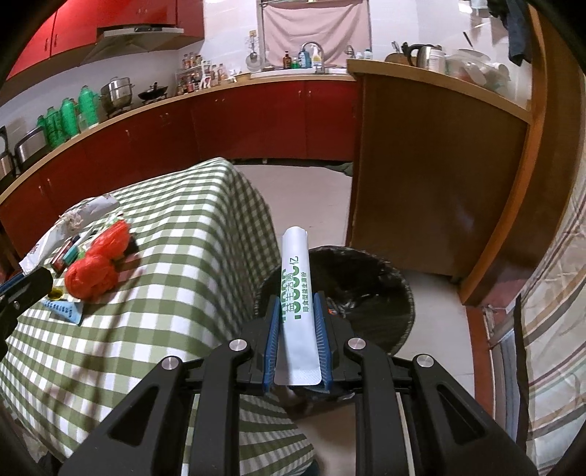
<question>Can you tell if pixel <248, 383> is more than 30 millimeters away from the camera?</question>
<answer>yes</answer>
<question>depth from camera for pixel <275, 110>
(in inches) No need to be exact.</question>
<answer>The camera is 59 inches from pixel <275, 110>.</answer>
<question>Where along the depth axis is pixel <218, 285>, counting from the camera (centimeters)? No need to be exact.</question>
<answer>Around 22 centimeters.</answer>
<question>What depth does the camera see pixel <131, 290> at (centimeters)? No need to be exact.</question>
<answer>I'd estimate 16 centimeters.</answer>
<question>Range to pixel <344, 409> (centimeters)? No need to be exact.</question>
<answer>Somewhere near 52 centimeters.</answer>
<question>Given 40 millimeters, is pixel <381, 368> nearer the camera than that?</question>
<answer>no</answer>
